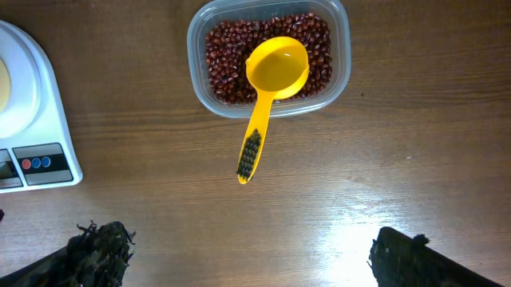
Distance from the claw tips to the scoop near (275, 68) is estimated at 8 inches.
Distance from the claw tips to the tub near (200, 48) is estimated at 9 inches.
